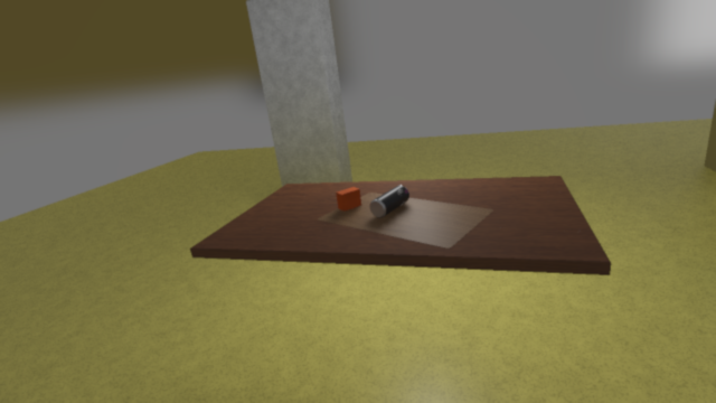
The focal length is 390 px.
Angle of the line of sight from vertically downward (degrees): 71
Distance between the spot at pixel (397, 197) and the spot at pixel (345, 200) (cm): 15.6
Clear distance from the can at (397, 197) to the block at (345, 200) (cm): 7.8
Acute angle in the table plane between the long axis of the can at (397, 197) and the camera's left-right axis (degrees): 53
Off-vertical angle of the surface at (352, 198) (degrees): 1
